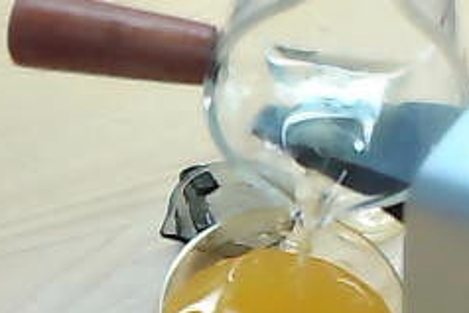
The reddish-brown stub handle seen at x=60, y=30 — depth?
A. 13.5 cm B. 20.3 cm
B.
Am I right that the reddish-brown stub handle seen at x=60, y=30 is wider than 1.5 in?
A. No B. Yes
A.
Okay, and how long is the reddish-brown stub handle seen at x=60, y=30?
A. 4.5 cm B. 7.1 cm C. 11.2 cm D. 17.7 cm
A.
